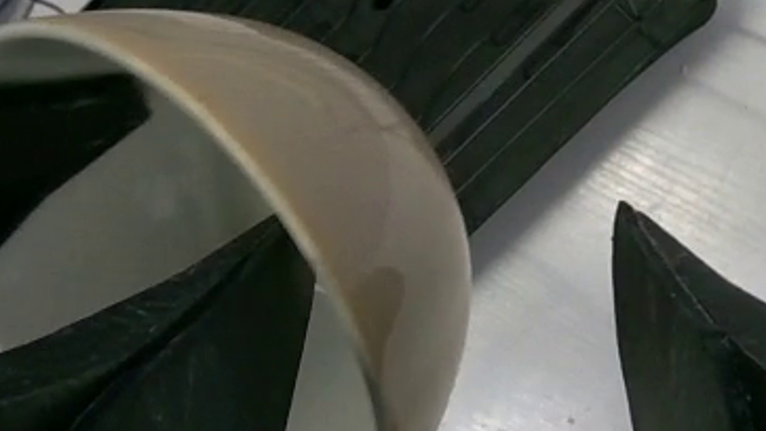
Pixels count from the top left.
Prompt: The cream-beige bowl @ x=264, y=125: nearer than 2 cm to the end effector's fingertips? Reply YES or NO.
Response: NO

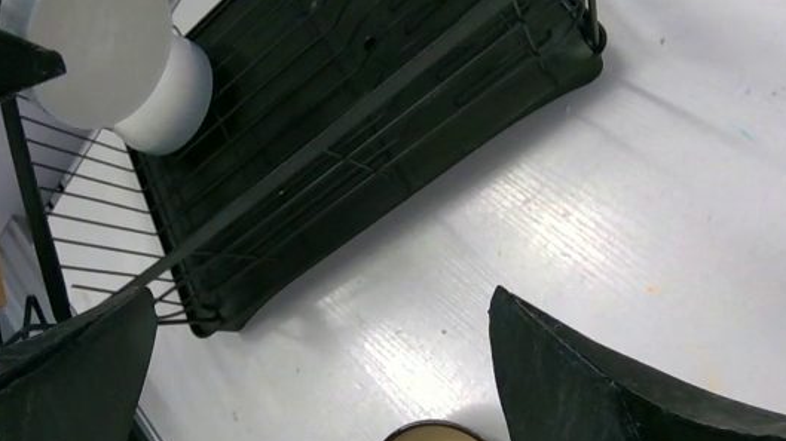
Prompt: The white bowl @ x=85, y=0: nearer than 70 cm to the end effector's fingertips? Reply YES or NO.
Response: YES

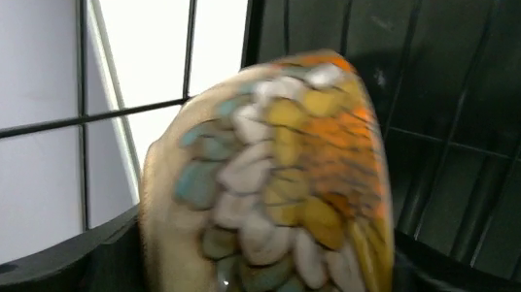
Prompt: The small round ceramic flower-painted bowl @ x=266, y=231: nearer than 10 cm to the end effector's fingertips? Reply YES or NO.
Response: YES

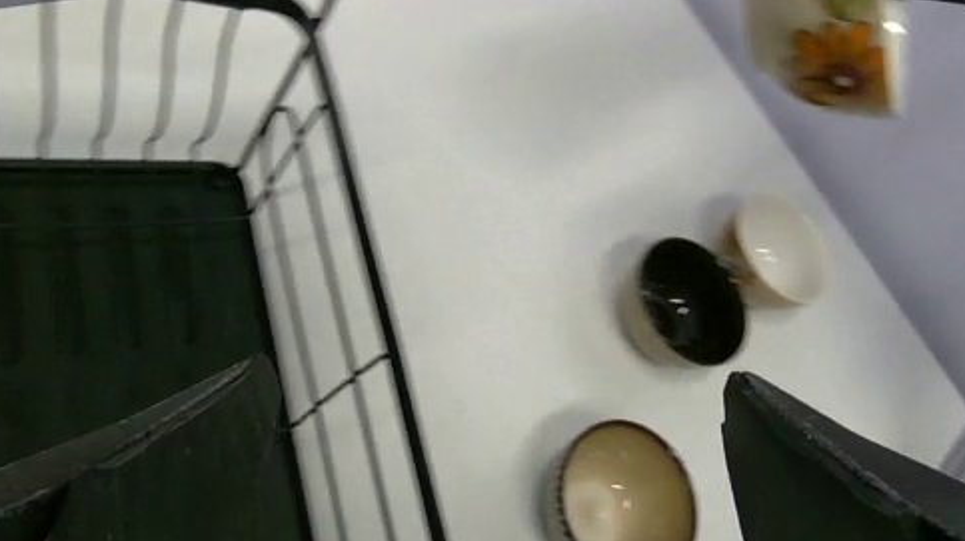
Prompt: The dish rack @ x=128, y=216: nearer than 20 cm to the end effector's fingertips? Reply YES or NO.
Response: NO

